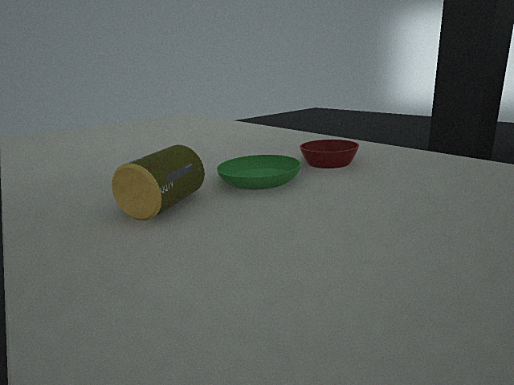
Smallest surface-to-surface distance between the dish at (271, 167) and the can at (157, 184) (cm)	3.0
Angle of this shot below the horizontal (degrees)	20
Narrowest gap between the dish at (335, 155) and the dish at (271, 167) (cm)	3.1
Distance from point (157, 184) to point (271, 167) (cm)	25.0
